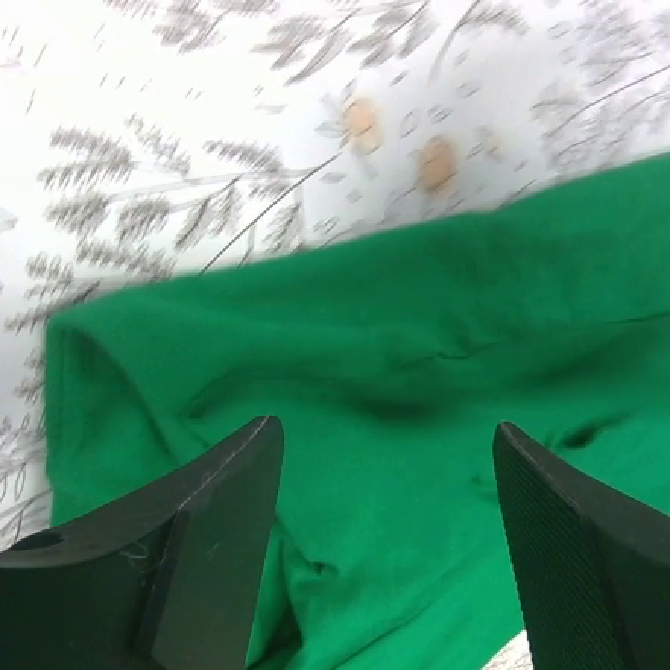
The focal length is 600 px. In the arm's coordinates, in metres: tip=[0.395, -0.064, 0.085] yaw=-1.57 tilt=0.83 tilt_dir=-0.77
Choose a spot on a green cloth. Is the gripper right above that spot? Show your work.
Green cloth: pixel (567, 310)
Going straight down, the gripper lands at: (273, 369)
Gap right in the image ≈ 0.155 m
Gap up in the image ≈ -0.001 m
Image right, in the arm's axes = (cos(yaw), sin(yaw)) = (cos(-1.57), sin(-1.57)) = (0.001, -1.000)
Image up, in the arm's axes = (-sin(yaw), cos(yaw)) = (1.000, 0.001)
Move = gap right × image right + gap up × image up = 0.155 × (0.001, -1.000) + (-0.001) × (1.000, 0.001) = (-0.001, -0.155) m
New position = tip + move = (0.395, -0.064) + (-0.001, -0.155) = (0.394, -0.219) m
Length of the move = √((-0.001)² + (-0.155)²) = 0.155 m
Lined up (within 0.02 m)? 0.155 ≥ 0.02, so no
